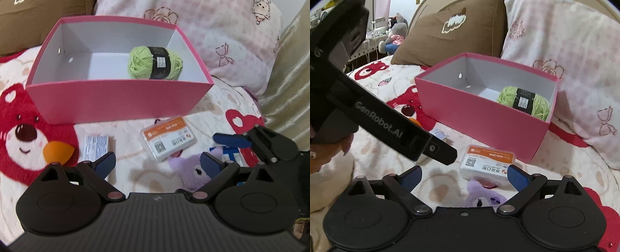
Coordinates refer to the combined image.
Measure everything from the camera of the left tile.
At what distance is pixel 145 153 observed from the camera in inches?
9.83

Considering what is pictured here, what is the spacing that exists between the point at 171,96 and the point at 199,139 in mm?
122

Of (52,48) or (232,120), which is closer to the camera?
(52,48)

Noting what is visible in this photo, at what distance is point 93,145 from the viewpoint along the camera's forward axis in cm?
21.1

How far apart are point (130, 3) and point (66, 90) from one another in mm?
305

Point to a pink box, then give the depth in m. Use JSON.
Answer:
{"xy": [120, 101], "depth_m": 0.210}

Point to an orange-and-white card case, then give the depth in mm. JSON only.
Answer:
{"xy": [167, 141], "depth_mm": 248}

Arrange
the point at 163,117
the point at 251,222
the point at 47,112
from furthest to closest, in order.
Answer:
the point at 163,117, the point at 47,112, the point at 251,222

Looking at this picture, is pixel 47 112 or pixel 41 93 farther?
pixel 47 112

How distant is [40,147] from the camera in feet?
0.62

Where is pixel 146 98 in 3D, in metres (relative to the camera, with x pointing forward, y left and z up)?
(0.223, 0.018, 0.039)

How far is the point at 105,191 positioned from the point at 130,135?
197mm

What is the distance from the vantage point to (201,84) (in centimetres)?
22.2

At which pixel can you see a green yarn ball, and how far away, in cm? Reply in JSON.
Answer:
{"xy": [155, 63], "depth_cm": 27.3}

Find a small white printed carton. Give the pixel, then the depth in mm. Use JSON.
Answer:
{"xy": [96, 147], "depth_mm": 211}

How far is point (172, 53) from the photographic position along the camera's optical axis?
0.29 meters

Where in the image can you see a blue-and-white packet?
(231, 157)

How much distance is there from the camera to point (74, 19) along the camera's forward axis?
212mm

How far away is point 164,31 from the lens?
0.32 m

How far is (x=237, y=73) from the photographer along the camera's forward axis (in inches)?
15.97

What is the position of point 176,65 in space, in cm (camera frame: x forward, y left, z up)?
(30.0, -4.0, 12.9)

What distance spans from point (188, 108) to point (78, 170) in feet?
0.81

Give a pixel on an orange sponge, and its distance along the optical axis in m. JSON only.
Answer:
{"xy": [58, 152], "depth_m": 0.180}
